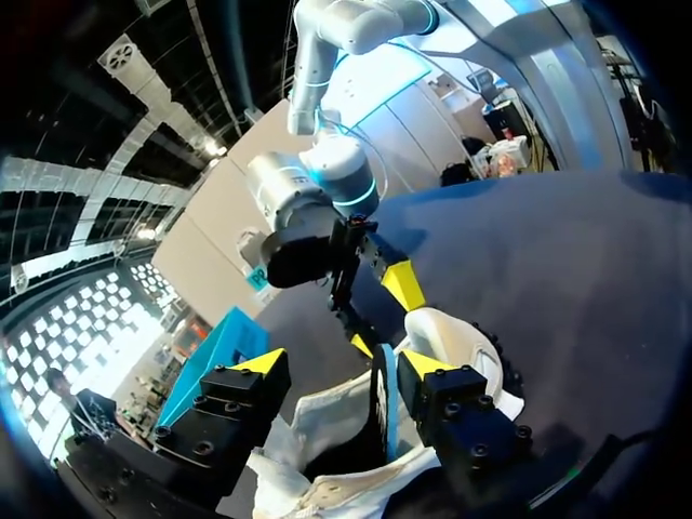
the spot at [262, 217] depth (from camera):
2.147 metres
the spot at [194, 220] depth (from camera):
2.036 metres
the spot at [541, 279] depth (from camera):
0.178 metres
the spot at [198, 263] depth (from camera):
2.178 metres
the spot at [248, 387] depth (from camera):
0.070 metres
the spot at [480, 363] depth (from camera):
0.102 metres
